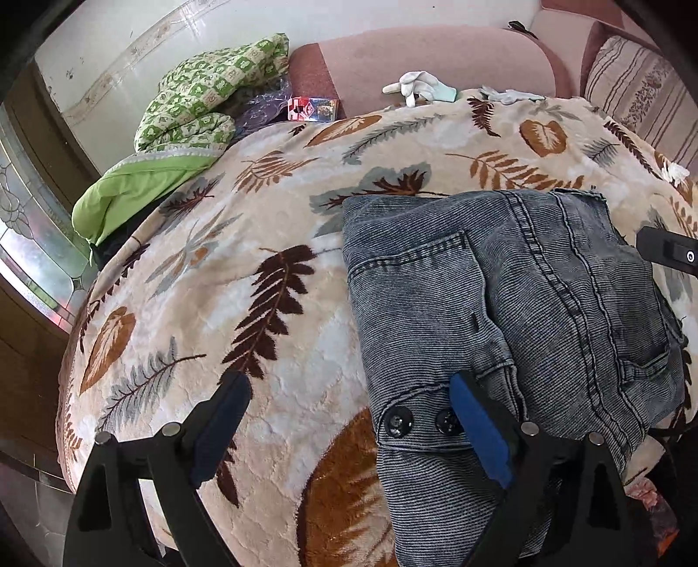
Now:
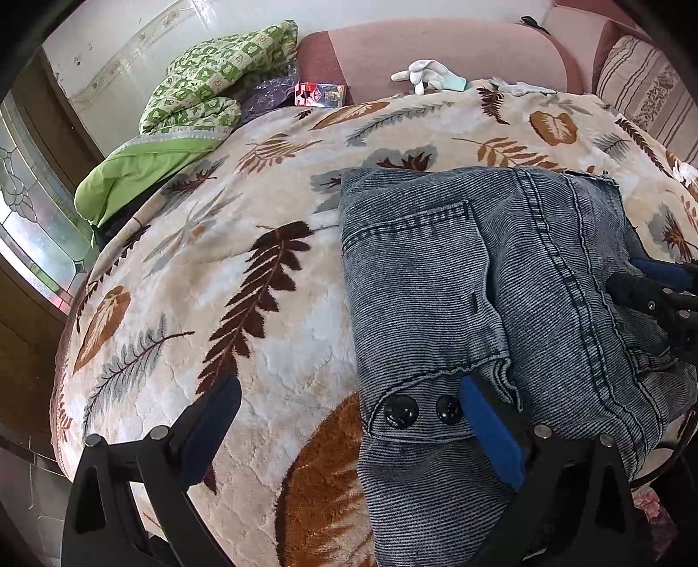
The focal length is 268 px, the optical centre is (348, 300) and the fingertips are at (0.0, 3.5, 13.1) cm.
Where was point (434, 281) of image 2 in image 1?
[435, 305]
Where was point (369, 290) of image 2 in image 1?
[375, 314]
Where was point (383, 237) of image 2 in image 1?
[388, 268]
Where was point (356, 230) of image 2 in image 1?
[362, 260]
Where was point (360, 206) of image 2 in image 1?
[364, 238]
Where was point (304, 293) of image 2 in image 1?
[311, 316]
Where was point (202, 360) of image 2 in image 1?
[216, 382]
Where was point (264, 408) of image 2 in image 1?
[281, 426]
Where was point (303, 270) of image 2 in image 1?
[309, 294]
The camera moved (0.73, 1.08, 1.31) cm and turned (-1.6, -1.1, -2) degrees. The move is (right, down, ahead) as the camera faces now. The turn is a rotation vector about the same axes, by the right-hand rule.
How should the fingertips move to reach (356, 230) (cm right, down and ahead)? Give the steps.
In image 1: (362, 260)
Lens distortion: small
With the camera's turn undone = (362, 260) rotated by (1.6, 1.1, 2) degrees = (369, 253)
Shift in y = 253 - 230 = 23 px
Pixels from centre = 253 - 300 = -47 px
Depth = (focal length × move down - pixels from centre × move ahead) / shift = (268 × 1.08 - (-47) × 1.31) / 23 = (289.44 - (-61.57)) / 23 = 351.01 / 23 = 15.3 cm
Right of the camera = (x - centre x) × depth / focal length = (356 - 348) × 15.3 / 268 = 0.5 cm
Down from the camera = (y - centre y) × depth / focal length = (230 - 300) × 15.3 / 268 = -4.0 cm
From the fingertips = (right, down, depth) - fingertips = (0.5, -4.0, 15.3) - (0.0, 3.5, 13.1) = (0.5, -7.5, 2.2) cm
Would the fingertips close on that exact spot? no
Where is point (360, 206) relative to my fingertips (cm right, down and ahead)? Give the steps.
In image 1: (364, 238)
Lens distortion: too large to triangulate
Depth by eye ≈ 16.0 cm
Right of the camera ≈ 0.7 cm
Down from the camera ≈ -5.8 cm
From the fingertips = (right, down, depth) - fingertips = (0.7, -5.8, 16.0) - (0.0, 3.5, 13.1) = (0.7, -9.3, 2.9) cm
Would the fingertips close on that exact spot? no
